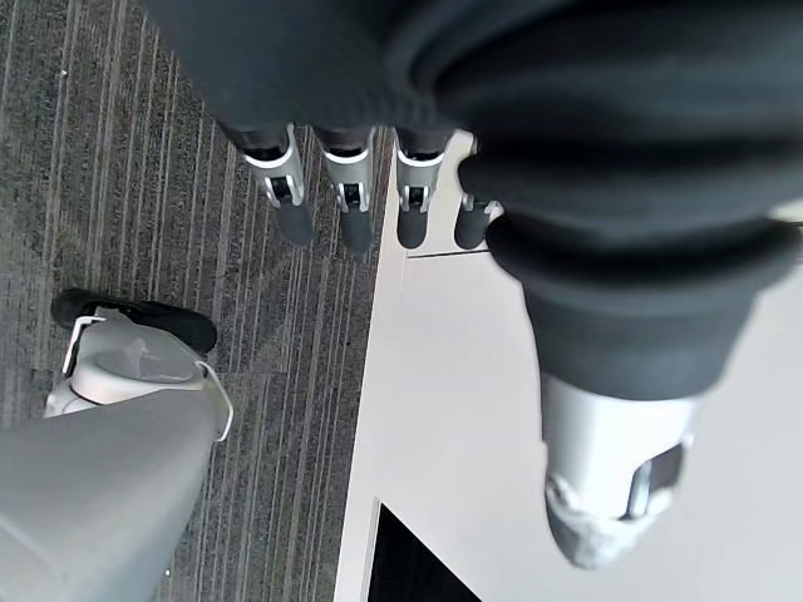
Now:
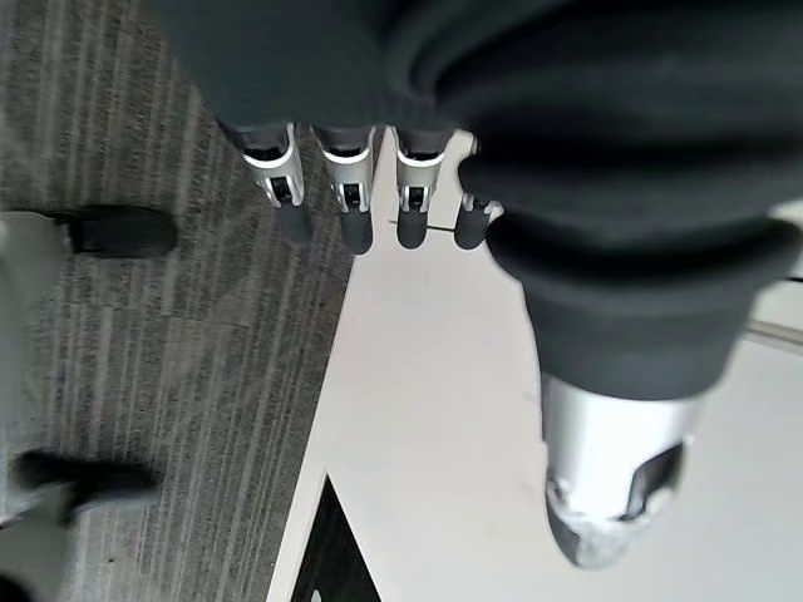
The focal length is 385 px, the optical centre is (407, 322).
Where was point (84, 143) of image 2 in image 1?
[134, 220]
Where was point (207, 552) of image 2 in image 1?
out of view
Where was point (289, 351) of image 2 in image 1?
[323, 392]
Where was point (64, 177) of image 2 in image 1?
[115, 252]
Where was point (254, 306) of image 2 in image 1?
[290, 353]
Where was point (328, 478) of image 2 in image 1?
[383, 506]
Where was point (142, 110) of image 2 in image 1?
[185, 188]
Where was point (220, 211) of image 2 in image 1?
[255, 268]
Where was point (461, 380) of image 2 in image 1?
[521, 366]
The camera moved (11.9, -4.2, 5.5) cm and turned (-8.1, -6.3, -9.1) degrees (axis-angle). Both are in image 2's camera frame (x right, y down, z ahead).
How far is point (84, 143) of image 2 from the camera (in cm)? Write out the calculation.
Same point in image 1: (134, 220)
Lens distortion: small
Corrected for the turn = (134, 220) rotated by (8.1, 6.3, 9.1) degrees = (203, 129)
Disparity in x = 203 − 84 = 119 px
Pixels from centre = 203 − 407 = -204 px
Depth = (focal length × move right − pixels from centre × move ahead) / disparity = (385 × 11.9 − (-204) × 5.5) / 119 = (4581.5 − (-1122)) / 119 = 5703.5 / 119 = 47.9 cm
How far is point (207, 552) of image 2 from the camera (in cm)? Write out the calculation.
Same point in image 1: out of view, so can't triangulate
Estimated depth ≈ 70.4 cm
